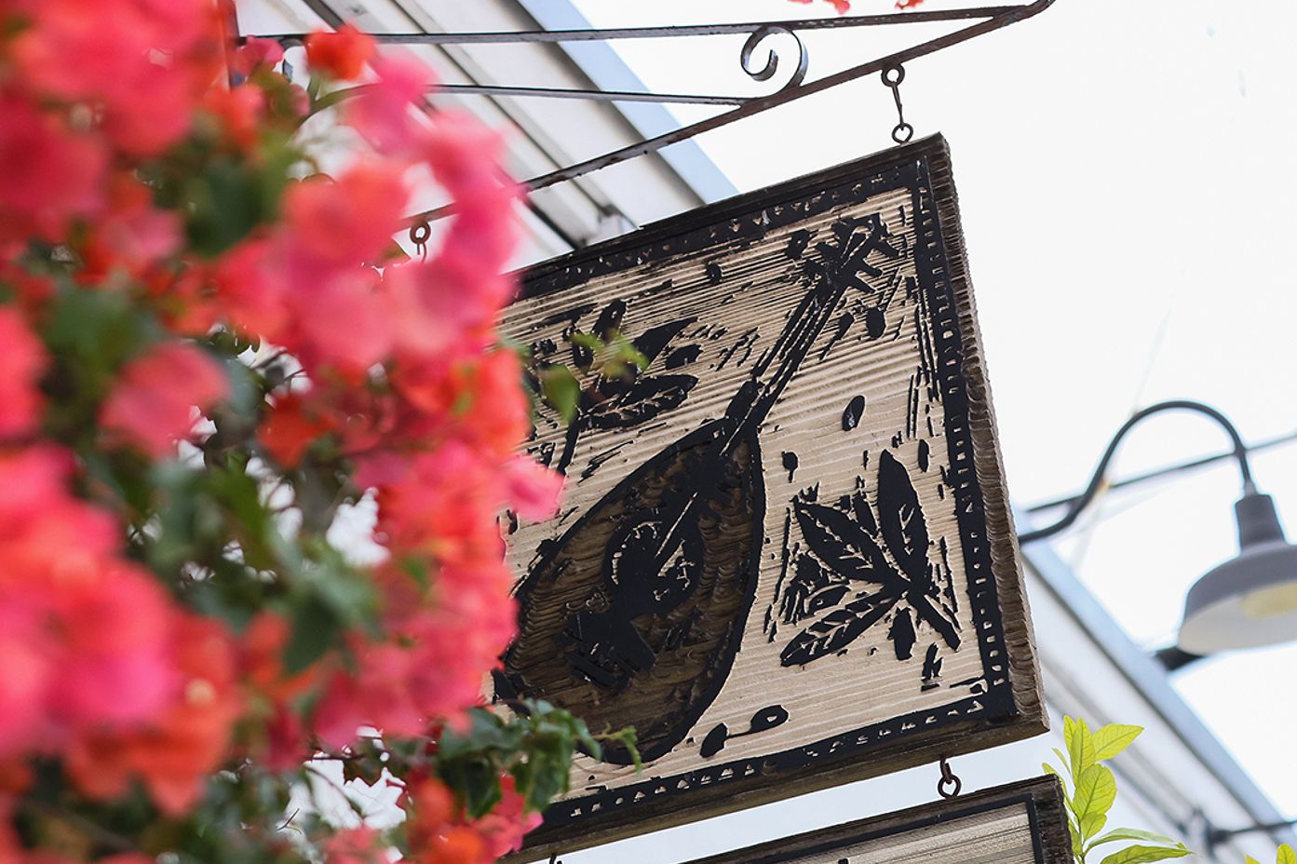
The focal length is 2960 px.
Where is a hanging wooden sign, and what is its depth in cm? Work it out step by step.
Location: (768, 501)
Edge pixels: (726, 808), (824, 172)
Apparent size = sqrt((824 - 726)**2 + (808 - 172)**2) = 644 px
Physical size ~ 87.1 cm
Distance = focal length * physical size / apparent size = 2960 * 87.1 / 644 = 400.3 cm
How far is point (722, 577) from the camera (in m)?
4.020
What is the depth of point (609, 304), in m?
4.200
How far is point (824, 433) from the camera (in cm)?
401.7
